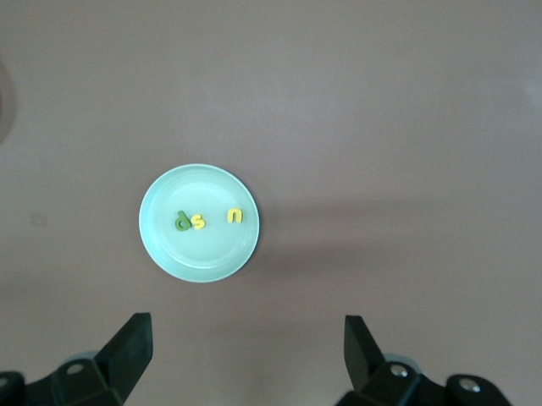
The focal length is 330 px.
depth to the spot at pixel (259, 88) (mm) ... 527
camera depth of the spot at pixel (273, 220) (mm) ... 557
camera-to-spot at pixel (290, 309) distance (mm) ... 578
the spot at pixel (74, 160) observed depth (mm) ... 556
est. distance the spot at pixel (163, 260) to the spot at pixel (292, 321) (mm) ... 249
